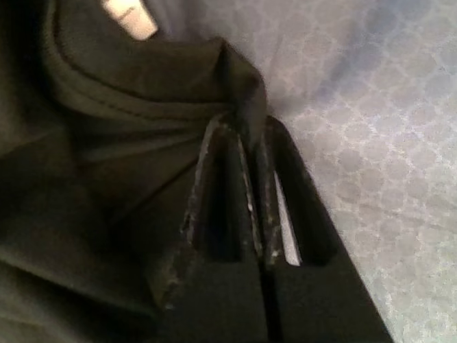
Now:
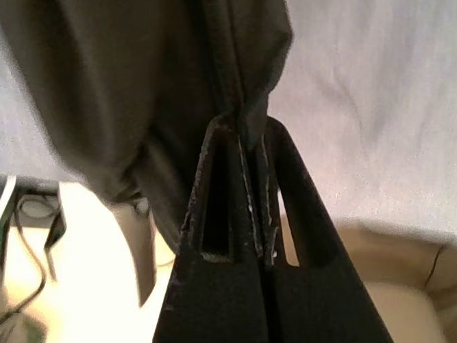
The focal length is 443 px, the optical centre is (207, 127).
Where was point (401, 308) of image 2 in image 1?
out of view
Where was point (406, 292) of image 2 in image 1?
out of view
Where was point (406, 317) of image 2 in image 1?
out of view
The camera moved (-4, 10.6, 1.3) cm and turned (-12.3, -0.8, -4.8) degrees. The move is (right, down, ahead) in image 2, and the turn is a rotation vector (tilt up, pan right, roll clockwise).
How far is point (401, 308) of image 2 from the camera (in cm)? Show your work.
In image 1: out of view, so can't triangulate
Depth by eye ≈ 98.9 cm
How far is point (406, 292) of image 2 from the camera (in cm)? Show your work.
In image 1: out of view, so can't triangulate
Depth by eye ≈ 102.9 cm
